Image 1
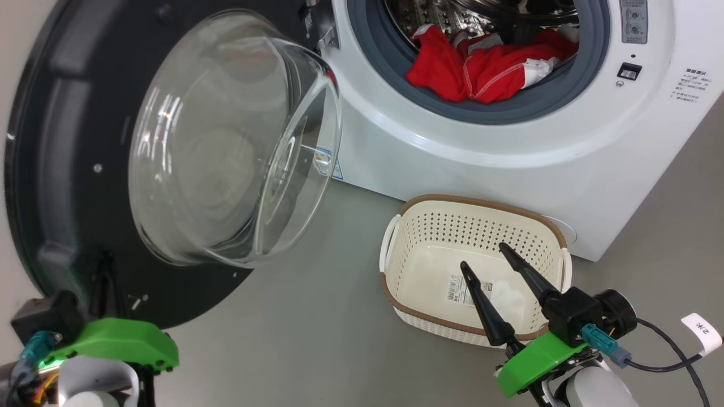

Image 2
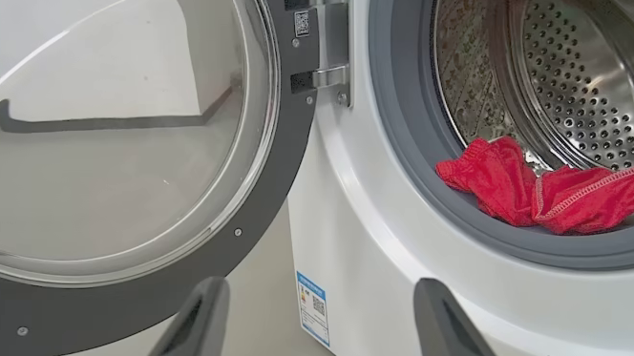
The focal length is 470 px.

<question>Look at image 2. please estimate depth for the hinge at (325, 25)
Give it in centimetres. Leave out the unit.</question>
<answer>48.7</answer>
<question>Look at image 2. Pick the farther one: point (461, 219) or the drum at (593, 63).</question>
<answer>drum at (593, 63)</answer>
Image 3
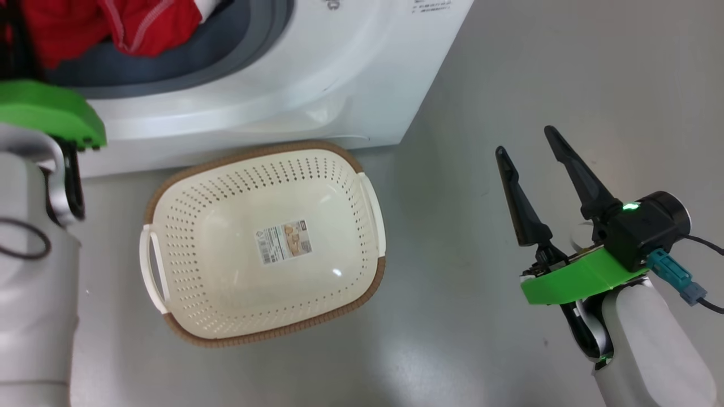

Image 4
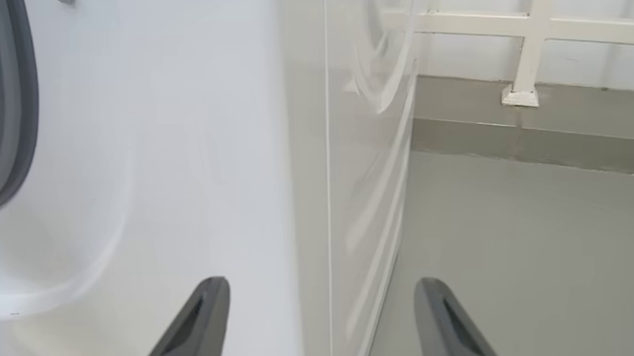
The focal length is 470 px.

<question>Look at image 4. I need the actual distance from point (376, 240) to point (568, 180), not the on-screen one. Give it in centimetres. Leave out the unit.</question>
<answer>64.0</answer>
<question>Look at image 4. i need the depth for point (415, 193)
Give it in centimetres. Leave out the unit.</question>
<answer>91.5</answer>
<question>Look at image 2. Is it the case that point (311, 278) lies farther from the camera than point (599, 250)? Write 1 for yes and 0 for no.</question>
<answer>1</answer>
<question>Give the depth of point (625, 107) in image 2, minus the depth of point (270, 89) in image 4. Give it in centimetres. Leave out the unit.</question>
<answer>46.8</answer>
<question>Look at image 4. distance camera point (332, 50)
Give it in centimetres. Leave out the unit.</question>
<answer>22.5</answer>
